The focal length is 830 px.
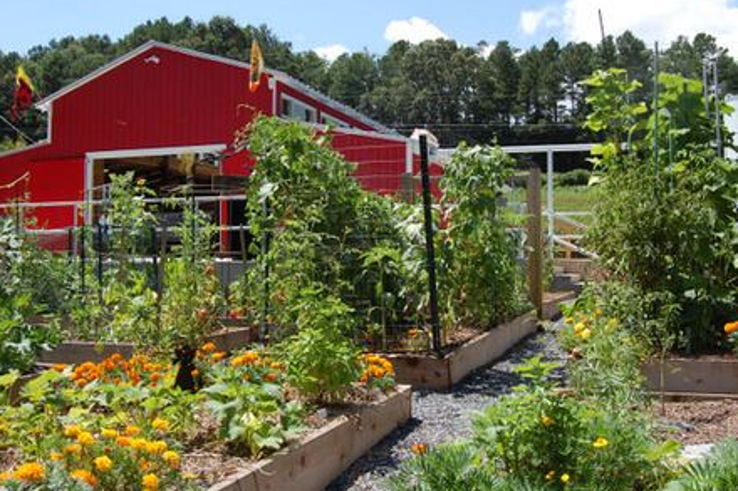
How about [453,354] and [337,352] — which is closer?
[337,352]

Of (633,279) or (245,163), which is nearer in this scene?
(633,279)

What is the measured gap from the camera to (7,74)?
62235 millimetres

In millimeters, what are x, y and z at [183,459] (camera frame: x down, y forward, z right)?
(875, 3431, -753)

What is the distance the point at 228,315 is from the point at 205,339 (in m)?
1.48

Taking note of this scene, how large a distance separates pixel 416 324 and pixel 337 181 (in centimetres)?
130

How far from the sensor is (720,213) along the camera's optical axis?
5748mm

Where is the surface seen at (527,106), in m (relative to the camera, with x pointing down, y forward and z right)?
(-12.00, 70.63, 13.66)

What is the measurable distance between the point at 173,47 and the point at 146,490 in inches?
764

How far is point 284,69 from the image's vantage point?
65218mm

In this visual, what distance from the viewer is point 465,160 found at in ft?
22.9

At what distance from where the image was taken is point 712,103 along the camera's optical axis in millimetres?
7125

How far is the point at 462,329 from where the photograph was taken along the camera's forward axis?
731 centimetres

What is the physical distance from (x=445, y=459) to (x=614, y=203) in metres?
3.64

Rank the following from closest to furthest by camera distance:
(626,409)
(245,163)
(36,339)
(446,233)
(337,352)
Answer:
(626,409)
(337,352)
(36,339)
(446,233)
(245,163)

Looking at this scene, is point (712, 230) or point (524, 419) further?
point (712, 230)

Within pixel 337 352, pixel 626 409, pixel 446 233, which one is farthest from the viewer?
pixel 446 233

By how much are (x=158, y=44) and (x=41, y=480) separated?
783 inches

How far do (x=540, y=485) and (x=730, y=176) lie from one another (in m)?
3.93

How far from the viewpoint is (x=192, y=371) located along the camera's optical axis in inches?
166

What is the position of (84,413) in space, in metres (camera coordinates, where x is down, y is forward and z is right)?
(0.67, 3.38, -1.13)

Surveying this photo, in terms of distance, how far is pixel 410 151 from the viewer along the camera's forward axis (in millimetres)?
13049

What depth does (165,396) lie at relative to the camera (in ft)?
12.1
